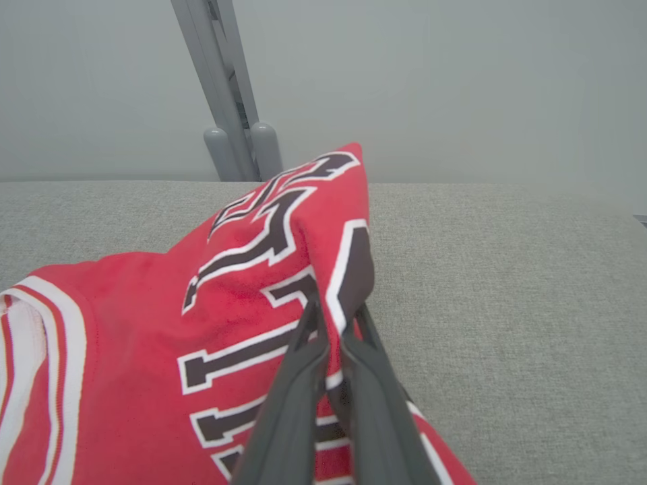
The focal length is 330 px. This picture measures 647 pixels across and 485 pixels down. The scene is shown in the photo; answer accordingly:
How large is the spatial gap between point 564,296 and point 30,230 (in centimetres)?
40.5

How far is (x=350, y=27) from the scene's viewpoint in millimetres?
423

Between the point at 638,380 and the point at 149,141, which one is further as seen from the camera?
the point at 149,141

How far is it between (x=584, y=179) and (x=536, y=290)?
1.814ft

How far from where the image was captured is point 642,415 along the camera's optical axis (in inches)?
7.14

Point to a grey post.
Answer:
(224, 81)

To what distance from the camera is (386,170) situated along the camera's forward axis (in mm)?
632

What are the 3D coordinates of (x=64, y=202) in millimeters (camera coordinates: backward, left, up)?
(-284, 222, 34)

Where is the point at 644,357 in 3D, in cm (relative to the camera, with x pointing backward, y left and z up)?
(-20.4, -20.8, -7.5)

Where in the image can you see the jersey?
(170, 324)

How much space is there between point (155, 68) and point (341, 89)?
0.267m

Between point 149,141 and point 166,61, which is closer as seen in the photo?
point 166,61

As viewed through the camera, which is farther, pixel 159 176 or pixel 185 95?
pixel 159 176

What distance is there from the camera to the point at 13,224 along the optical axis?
0.873 feet

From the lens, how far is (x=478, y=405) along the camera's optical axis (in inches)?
7.13

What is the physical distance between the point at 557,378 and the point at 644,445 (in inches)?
2.15

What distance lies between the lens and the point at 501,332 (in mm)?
208

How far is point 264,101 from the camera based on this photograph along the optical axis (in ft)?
1.709

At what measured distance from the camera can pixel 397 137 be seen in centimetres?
56.6
